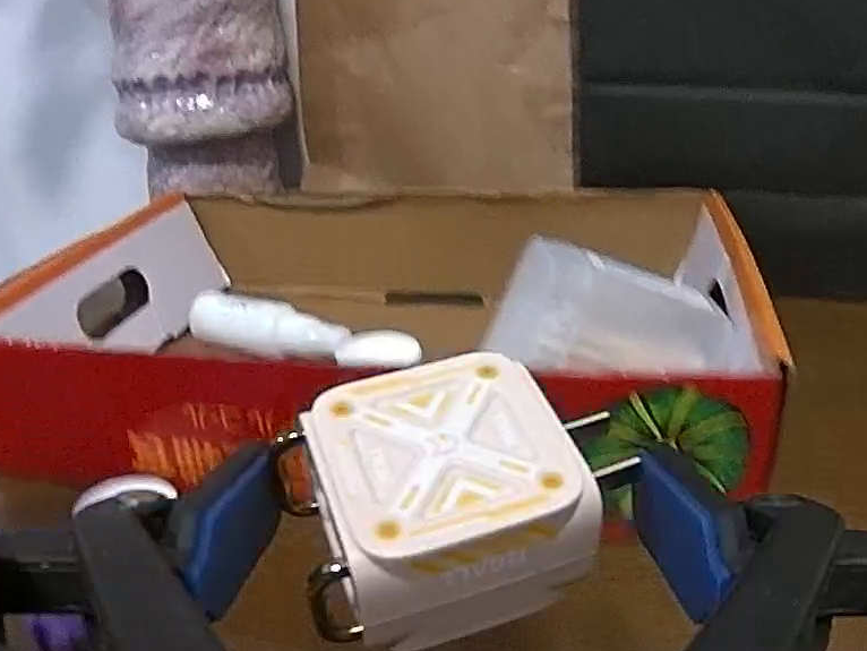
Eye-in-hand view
Would pulling the vase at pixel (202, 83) toward the white cube charger mean dragging it to the left in the image?
no

Which way should I push the white cube charger to get it closer to the vase: right or left, from the camera's view?
left

In top-left-origin pixel coordinates, would checking whether the y of the white cube charger exceeds the y of the vase return true?
yes

If paint floods the photo upward from the bottom, does the white cube charger stay clear of it longer than the vase?
no

If a ripple spread out evenly in all directions from the camera, which object would it pass second, the vase or the white cube charger?
the vase

